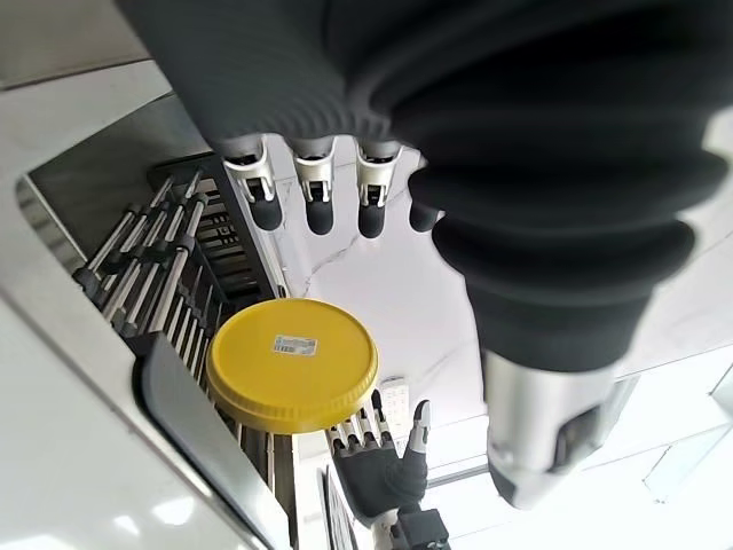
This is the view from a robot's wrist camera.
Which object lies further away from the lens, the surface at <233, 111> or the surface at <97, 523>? The surface at <97, 523>
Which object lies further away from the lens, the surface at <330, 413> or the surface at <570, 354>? The surface at <330, 413>
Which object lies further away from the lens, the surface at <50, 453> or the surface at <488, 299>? The surface at <50, 453>
